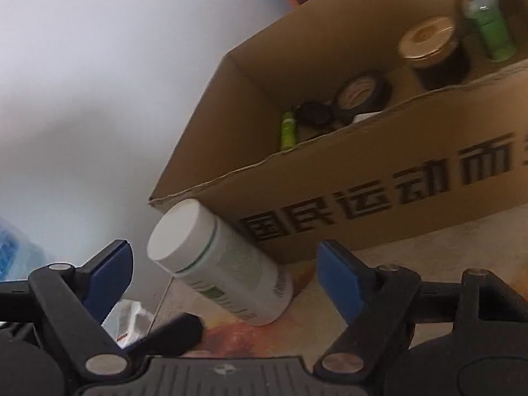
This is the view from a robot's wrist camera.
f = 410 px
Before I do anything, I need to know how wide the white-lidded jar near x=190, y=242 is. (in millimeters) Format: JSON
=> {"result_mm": 48}
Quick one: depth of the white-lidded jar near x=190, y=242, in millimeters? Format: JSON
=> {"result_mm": 246}
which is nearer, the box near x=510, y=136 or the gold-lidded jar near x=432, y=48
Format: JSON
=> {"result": "box"}
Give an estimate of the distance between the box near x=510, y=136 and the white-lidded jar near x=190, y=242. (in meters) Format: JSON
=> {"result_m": 0.191}
